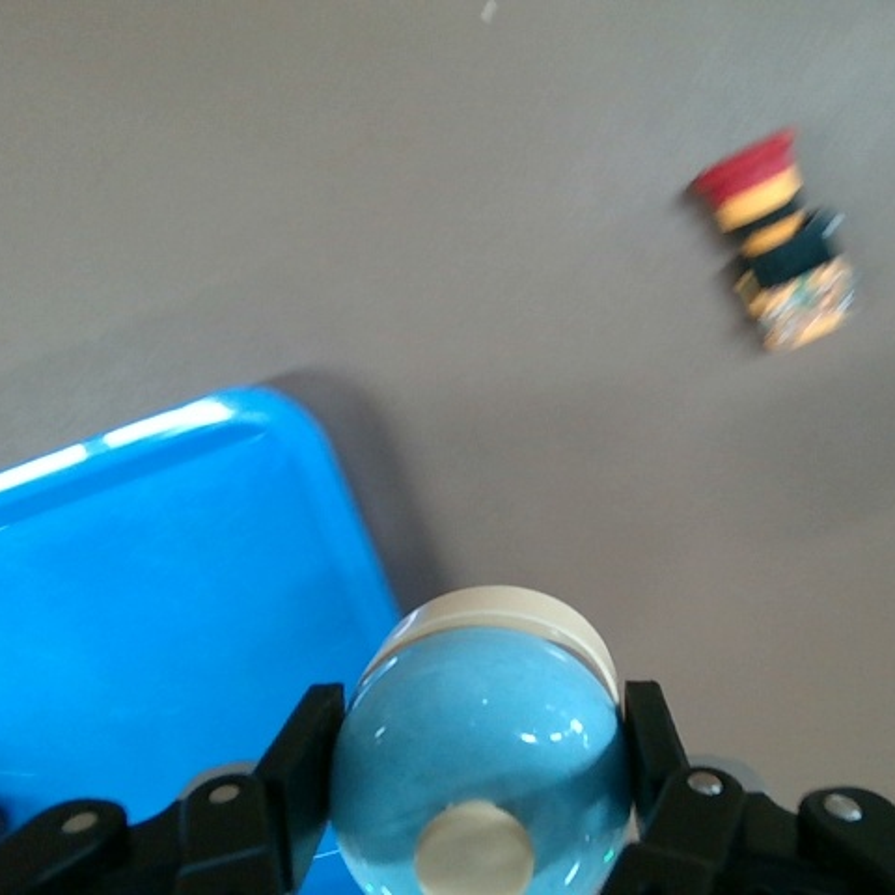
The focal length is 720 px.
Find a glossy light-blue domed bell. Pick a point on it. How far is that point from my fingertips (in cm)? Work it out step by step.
Where the fingertips would meet: pixel (482, 713), depth ≈ 16.4 cm
Glossy light-blue domed bell: pixel (480, 739), depth ≈ 12.1 cm
Forward = object depth - fingertip depth = 12.1 - 16.4 = -4.3 cm
Right of the fingertips ≈ 0.2 cm
Down from the fingertips ≈ -1.1 cm
Total distance = √(forward² + right² + down²) = √((-4.3)² + 0.2² + (-1.1)²) = 4.4 cm
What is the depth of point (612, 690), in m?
0.14
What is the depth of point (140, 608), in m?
0.34
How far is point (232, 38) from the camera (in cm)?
29.6
